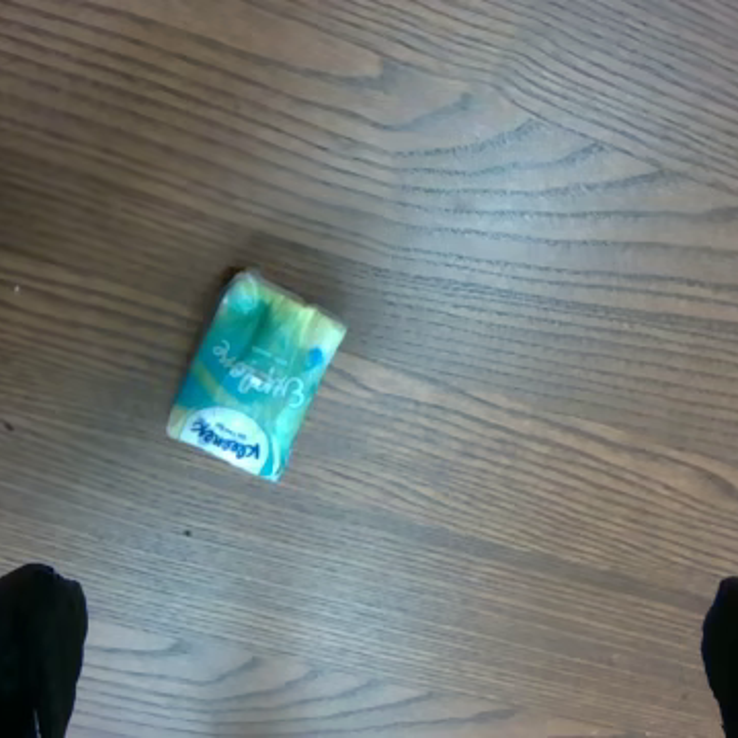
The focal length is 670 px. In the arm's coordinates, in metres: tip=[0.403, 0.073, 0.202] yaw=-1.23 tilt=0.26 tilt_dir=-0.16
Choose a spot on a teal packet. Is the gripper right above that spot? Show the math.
Teal packet: pixel (271, 339)
Spot straight below the gripper: (328, 353)
Gap right in the image ≈ -0.022 m
Gap up in the image ≈ 0.006 m
Image right, in the arm's axes = (cos(yaw), sin(yaw)) = (cos(-1.23), sin(-1.23)) = (0.334, -0.942)
Image up, in the arm's axes = (-sin(yaw), cos(yaw)) = (0.942, 0.334)
Move = gap right × image right + gap up × image up = -0.022 × (0.334, -0.942) + 0.006 × (0.942, 0.334) = (-0.002, 0.023) m
Target = tip + move = (0.403, 0.073) + (-0.002, 0.023) = (0.401, 0.096) m
Distance to move = √((-0.002)² + 0.023²) = 0.023 m
Lined up (within 0.02 m)? 0.023 ≥ 0.02, so no
